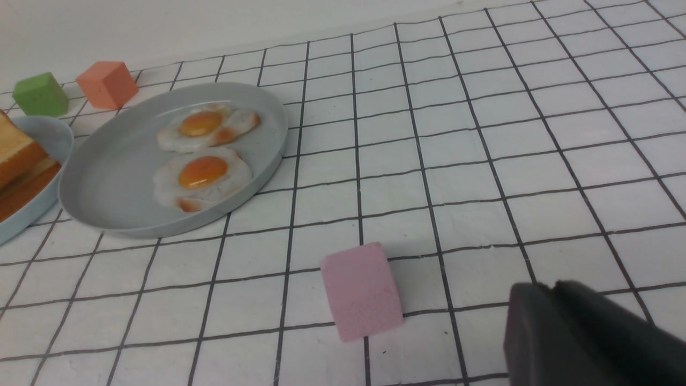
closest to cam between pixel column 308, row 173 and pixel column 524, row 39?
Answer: pixel column 308, row 173
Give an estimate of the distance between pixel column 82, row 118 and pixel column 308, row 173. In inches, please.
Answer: 11.0 in
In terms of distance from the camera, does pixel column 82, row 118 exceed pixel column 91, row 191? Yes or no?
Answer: yes
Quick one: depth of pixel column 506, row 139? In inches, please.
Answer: 14.1 in
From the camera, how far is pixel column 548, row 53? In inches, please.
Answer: 16.9 in
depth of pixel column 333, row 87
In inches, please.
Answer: 17.9 in
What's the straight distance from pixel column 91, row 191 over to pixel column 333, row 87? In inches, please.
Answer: 8.8 in
